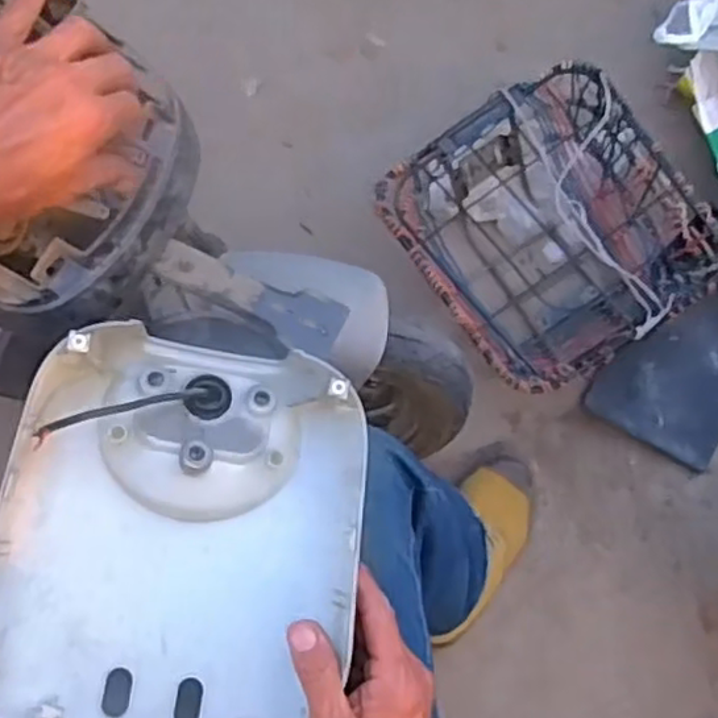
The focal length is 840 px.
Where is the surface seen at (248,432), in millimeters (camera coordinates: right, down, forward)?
(-72, 48, 531)

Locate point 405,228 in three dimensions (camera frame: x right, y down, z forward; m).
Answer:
(0.050, -0.149, 0.971)

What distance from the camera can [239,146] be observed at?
114.2cm

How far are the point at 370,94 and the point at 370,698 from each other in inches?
34.19

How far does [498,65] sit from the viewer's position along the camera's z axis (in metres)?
1.13

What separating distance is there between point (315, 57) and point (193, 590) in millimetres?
819

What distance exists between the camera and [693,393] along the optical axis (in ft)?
3.56

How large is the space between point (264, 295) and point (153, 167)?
0.12 meters

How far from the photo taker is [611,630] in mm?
1045

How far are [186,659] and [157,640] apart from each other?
22 millimetres

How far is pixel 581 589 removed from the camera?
105.3 centimetres

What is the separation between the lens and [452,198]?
1048 millimetres

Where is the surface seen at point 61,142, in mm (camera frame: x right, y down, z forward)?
(-169, -121, 465)

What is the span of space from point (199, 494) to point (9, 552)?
11.7cm

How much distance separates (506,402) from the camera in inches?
42.36

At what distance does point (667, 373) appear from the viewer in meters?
1.08

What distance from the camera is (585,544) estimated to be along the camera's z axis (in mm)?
1059

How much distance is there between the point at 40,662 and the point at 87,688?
1.32 inches
